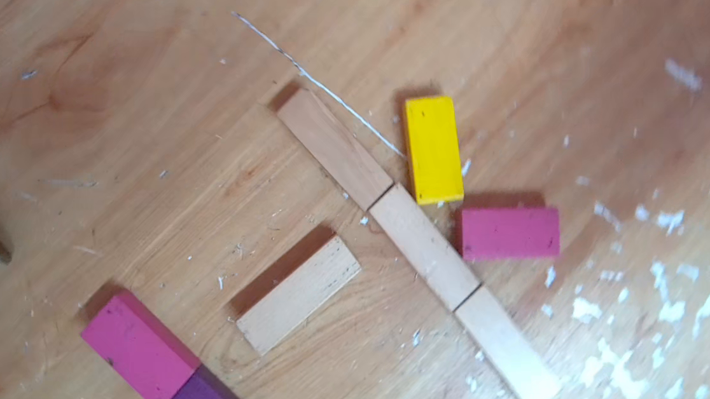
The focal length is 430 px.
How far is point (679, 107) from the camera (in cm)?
28.2
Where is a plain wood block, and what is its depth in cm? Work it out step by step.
Position in the image: (326, 272)
Edge pixels: (247, 339), (350, 252)
Span in the image = √((350 − 247)² + (339 − 252)²) = 135 px
Actual span ≈ 7.5 cm
Distance = focal length × actual span ÷ span in the image = 430 × 7.5 ÷ 135 = 23.9 cm
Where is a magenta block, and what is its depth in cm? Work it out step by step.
Position in the image: (126, 335)
Edge pixels: (102, 310), (181, 388)
Span in the image = √((181 − 102)² + (388 − 310)²) = 111 px
Actual span ≈ 6.0 cm
Distance = focal length × actual span ÷ span in the image = 430 × 6.0 ÷ 111 = 23.2 cm
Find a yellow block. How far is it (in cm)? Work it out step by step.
Position in the image: (428, 113)
Edge pixels: (427, 98), (440, 201)
Span in the image = √((440 − 427)² + (201 − 98)²) = 104 px
Actual span ≈ 5.8 cm
Distance = focal length × actual span ÷ span in the image = 430 × 5.8 ÷ 104 = 24.0 cm
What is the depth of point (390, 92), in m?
0.268
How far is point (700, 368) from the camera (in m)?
0.277
